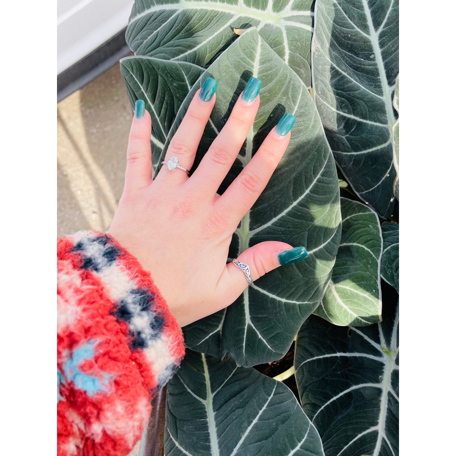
Am I right that the spot at column 60, row 355 is closer to the camera than the spot at column 227, row 225, or not? Reply YES or NO. YES
How far does the heart-shaped leaf seen at column 278, row 205 lie from the point of view of this shot? 373 millimeters
Distance between the heart-shaped leaf seen at column 278, row 205 and the spot at column 227, row 225 please 41 millimeters
